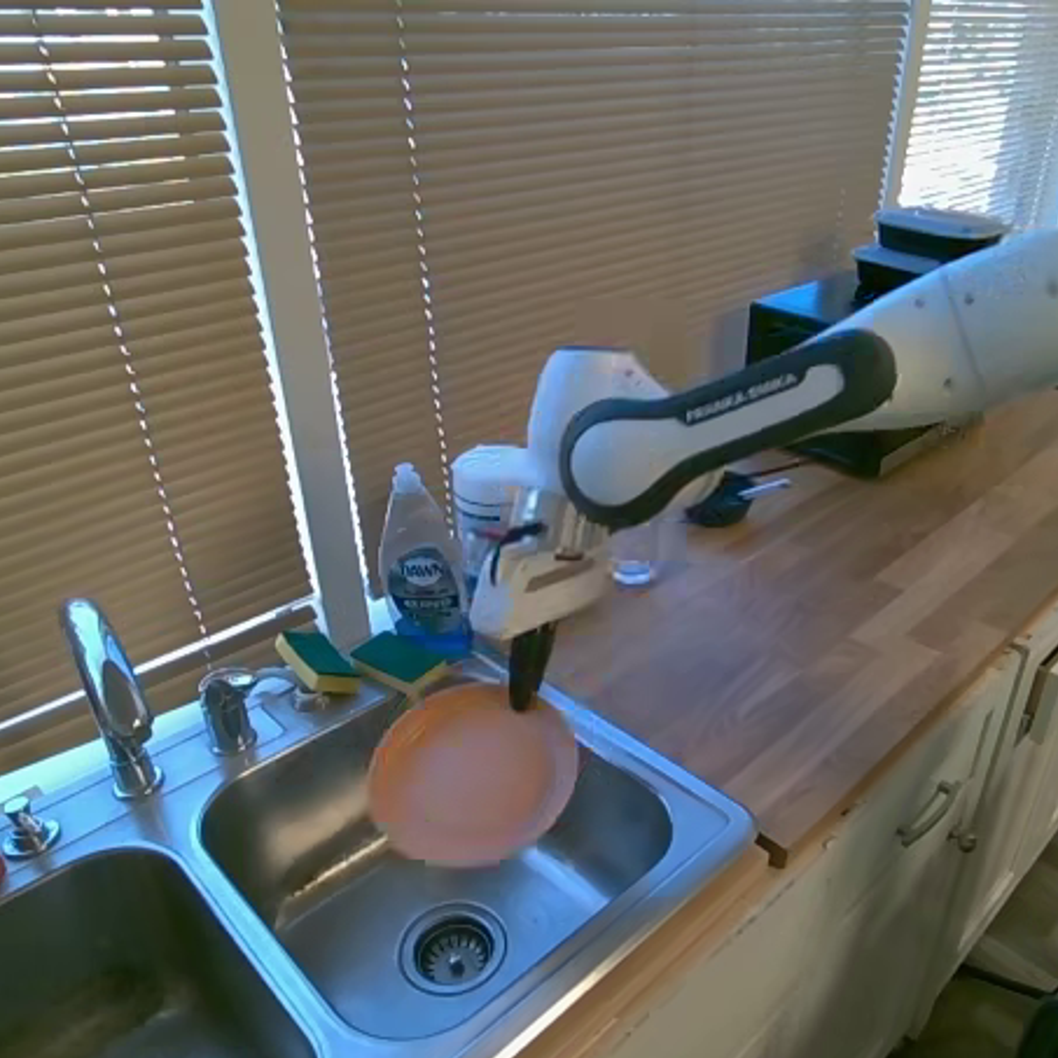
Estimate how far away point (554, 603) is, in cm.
88.8
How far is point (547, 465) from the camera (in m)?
0.835
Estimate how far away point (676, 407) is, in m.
0.704
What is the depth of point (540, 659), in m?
0.917
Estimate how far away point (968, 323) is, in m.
0.662
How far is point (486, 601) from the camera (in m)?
0.815
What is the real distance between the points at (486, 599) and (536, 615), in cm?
6.4
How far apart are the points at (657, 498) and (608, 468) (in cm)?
4.4
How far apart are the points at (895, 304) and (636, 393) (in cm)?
22.6
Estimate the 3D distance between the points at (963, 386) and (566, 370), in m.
0.320
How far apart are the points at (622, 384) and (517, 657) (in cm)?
28.0
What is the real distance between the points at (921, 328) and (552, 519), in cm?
34.1
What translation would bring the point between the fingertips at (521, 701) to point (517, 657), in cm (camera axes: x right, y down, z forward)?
-0.3, -4.7, -2.5
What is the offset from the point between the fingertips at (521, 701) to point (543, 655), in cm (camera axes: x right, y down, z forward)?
2.1, -4.8, -1.7
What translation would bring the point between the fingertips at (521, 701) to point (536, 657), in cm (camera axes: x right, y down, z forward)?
1.5, -4.7, -2.9
